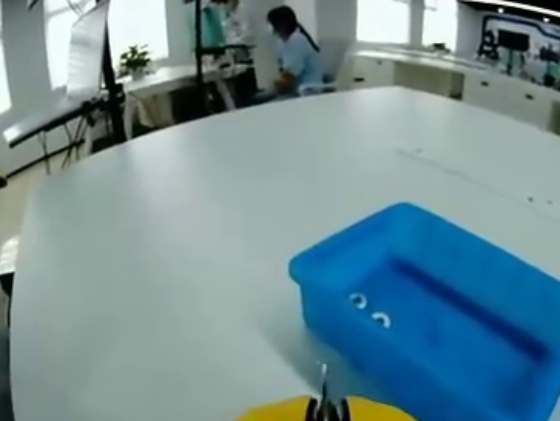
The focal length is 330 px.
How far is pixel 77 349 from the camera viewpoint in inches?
8.08

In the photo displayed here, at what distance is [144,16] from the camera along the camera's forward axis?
3547 millimetres

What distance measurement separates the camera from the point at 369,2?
4.391 metres

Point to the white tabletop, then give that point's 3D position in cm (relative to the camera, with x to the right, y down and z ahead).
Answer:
(153, 264), at (-12.1, 4.9, 29.2)

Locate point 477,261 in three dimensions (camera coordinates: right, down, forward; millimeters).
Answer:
(141, 35, 202)

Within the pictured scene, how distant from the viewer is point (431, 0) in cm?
475.8

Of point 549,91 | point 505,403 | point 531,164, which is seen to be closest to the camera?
point 505,403

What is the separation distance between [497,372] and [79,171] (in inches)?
27.21

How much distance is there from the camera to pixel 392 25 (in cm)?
479.5

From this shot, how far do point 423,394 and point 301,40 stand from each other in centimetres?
216.9

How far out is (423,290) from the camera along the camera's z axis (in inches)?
9.11

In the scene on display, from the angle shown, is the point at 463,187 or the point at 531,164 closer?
the point at 463,187

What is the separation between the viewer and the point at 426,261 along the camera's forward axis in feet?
0.783

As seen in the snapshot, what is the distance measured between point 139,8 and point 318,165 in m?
4.455

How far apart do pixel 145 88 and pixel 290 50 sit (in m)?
0.954

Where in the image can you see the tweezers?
(321, 386)

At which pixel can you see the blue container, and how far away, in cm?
[491, 357], 16.9 cm

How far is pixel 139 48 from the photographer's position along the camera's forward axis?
2674mm

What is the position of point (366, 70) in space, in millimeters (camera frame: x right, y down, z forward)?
(833, -1447, 3029)

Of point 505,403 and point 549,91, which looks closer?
point 505,403
